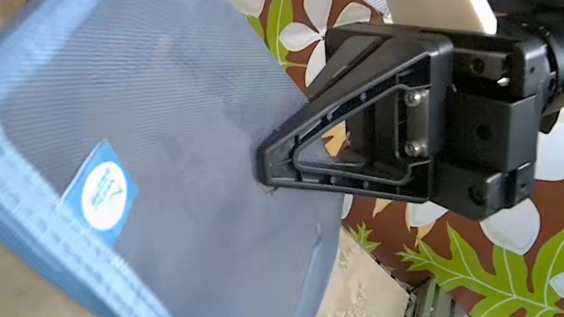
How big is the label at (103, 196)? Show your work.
Physical size ~ 1.7 cm
Endpoints: (83, 220), (126, 170)
Apparent size = sqrt((126 - 83)**2 + (220 - 170)**2) = 66 px
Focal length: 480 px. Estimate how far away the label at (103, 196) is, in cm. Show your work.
Depth = focal length * physical size / apparent size = 480 * 1.7 / 66 = 12.4 cm
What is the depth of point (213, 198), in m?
0.16
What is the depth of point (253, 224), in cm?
18.5
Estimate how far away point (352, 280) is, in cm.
63.5
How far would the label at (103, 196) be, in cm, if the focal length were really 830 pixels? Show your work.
Depth = focal length * physical size / apparent size = 830 * 1.7 / 66 = 21.4 cm
